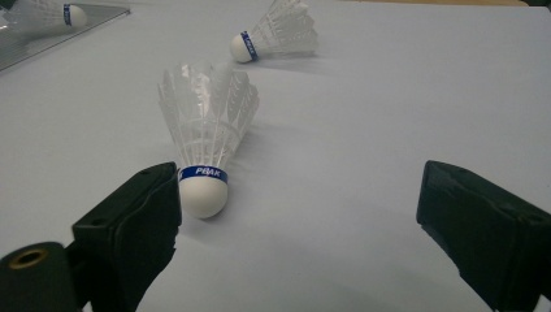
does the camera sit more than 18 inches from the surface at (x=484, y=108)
no

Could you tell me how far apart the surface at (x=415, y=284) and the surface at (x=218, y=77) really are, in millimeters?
139

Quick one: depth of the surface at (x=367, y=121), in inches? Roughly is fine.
8

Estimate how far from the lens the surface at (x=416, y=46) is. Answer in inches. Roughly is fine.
11

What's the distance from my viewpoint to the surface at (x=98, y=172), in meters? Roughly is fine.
0.19

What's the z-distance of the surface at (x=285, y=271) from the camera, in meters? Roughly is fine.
0.13

